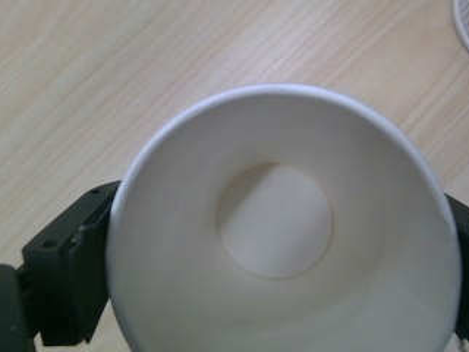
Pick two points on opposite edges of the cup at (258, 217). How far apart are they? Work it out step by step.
Real size ≈ 7.4 cm
Opposite edges: (112, 217), (452, 217)
Apparent size = 452 − 112 = 340 px
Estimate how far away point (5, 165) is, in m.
0.17
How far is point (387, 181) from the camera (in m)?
0.08
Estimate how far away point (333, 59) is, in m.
0.16
